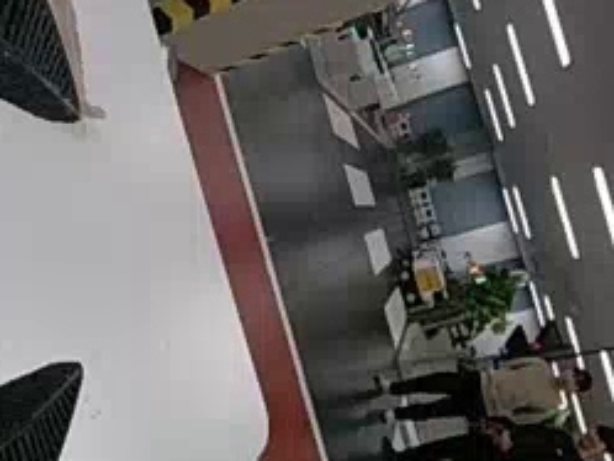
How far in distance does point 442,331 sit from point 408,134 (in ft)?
12.08

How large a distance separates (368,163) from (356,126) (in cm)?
68.8

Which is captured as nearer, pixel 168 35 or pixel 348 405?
pixel 168 35

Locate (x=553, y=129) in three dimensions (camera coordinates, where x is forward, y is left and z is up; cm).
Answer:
(715.6, -323.2, 132.8)

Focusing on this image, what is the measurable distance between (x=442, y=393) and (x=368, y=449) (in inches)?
48.80

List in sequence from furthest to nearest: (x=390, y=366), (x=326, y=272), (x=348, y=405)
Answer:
(x=390, y=366)
(x=326, y=272)
(x=348, y=405)

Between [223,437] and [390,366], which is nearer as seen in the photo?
[223,437]

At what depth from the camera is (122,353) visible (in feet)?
1.32

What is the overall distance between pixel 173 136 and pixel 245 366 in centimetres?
26.6

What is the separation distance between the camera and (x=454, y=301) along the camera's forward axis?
8.57 meters

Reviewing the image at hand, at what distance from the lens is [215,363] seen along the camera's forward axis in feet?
1.75

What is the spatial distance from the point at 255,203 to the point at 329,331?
1.32 meters

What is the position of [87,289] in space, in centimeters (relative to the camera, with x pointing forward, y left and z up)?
(38.7, 16.2, -4.4)

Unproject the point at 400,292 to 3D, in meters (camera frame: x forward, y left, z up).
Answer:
(8.574, -1.480, -0.983)

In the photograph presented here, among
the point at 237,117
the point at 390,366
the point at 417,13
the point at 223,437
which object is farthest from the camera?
the point at 417,13

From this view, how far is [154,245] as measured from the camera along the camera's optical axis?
486 millimetres

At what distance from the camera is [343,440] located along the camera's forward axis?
3.65 meters

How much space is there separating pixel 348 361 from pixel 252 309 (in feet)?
5.99

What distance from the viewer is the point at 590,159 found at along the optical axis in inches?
234.92

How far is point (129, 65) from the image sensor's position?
1.755 feet

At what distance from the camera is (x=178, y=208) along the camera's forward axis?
1.803 ft

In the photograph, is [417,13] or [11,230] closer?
[11,230]

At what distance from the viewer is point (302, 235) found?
4.09 metres
